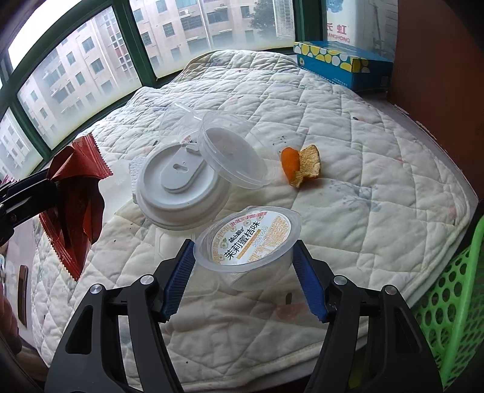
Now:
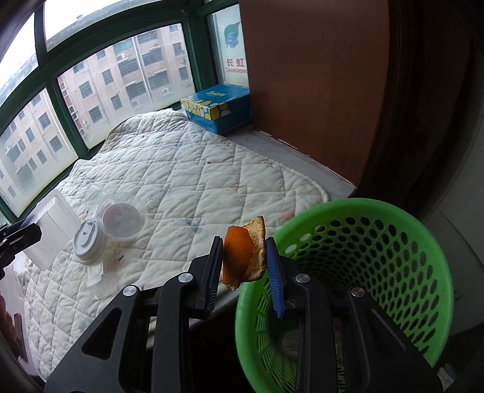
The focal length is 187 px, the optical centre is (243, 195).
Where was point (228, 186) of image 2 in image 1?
[392, 156]
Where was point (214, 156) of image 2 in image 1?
[361, 114]
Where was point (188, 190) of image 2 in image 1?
[342, 144]
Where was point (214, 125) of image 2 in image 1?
[350, 79]
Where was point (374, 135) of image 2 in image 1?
out of view
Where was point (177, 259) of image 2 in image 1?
[349, 248]
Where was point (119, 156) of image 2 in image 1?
[207, 85]
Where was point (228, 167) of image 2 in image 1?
[384, 132]
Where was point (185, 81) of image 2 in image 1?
[286, 29]
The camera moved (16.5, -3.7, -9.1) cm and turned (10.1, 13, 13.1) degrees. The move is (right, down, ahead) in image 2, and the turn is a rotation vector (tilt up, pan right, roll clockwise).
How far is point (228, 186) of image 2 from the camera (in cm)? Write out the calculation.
Same point in image 1: (392, 156)
Lens distortion: too large to triangulate
Depth by eye ≈ 32.6 cm
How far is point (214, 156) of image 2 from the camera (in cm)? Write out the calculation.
Same point in image 1: (361, 114)
Lens distortion: too large to triangulate
Depth by eye ≈ 39.1 cm
